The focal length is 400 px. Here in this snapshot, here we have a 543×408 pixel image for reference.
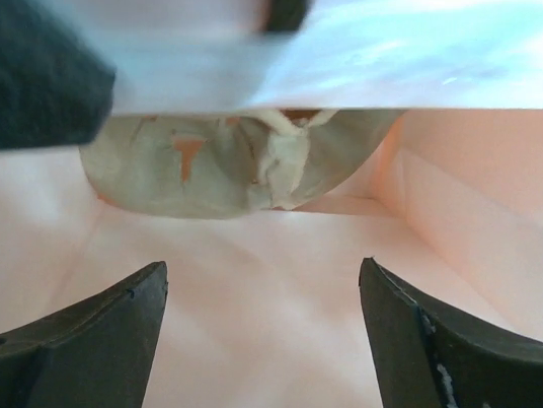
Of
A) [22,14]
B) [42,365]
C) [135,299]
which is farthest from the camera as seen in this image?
[135,299]

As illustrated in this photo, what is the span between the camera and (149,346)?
0.416 feet

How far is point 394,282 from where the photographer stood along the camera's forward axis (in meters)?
0.118

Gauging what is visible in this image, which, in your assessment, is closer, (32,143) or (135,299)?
(32,143)

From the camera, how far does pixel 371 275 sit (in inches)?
5.46

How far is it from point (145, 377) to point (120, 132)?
20.5cm

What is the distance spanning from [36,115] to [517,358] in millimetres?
75

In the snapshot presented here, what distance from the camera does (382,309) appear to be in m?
0.125

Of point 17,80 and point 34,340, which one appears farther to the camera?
point 34,340

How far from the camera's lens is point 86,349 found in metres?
0.084

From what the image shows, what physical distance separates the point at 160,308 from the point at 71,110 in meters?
0.108

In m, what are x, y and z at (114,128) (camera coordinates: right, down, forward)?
(-0.111, -0.053, 0.282)

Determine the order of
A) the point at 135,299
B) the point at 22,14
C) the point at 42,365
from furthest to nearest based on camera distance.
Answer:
the point at 135,299
the point at 42,365
the point at 22,14

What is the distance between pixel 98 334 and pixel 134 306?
0.077 feet

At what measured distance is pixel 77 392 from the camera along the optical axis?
7.9 centimetres

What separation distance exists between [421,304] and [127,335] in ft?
0.258

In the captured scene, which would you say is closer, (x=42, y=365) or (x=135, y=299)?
(x=42, y=365)

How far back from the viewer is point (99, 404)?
0.090 metres

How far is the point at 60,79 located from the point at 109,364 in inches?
3.06

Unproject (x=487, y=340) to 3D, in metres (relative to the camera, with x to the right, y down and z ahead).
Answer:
(0.042, 0.027, 0.076)

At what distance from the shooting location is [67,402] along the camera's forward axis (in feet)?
0.247

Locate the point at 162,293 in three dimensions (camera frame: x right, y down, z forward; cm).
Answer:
(-4.0, 3.3, 14.3)

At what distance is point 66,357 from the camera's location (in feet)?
0.247
